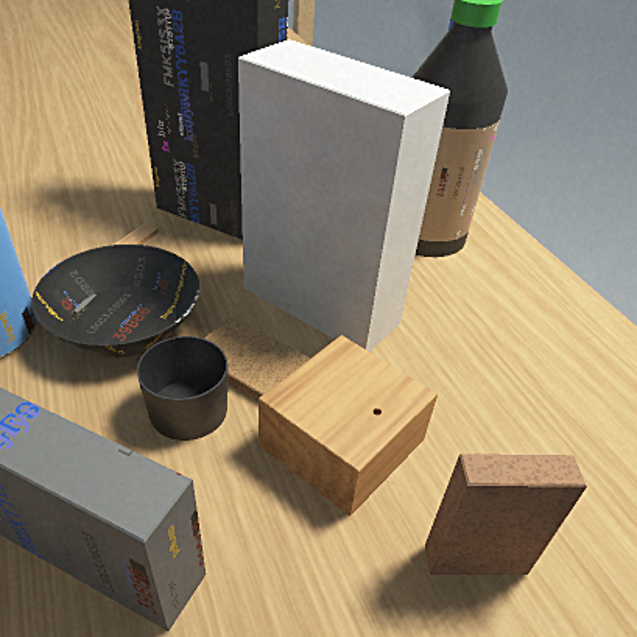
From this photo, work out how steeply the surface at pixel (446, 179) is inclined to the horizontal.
90°.
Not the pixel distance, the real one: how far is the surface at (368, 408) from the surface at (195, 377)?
12 centimeters.
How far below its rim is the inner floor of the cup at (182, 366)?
3 centimeters.
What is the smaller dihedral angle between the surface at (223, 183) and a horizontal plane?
90°.
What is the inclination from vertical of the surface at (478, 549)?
0°.
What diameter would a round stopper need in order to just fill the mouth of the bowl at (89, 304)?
10 centimeters.
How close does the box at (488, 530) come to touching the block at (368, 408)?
4 centimeters.
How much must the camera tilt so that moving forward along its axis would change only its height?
50°.
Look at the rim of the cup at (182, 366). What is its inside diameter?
5 centimeters.
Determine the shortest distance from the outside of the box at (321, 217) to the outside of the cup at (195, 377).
8 centimeters.
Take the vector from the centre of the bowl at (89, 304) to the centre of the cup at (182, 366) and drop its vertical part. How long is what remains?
9 centimeters.
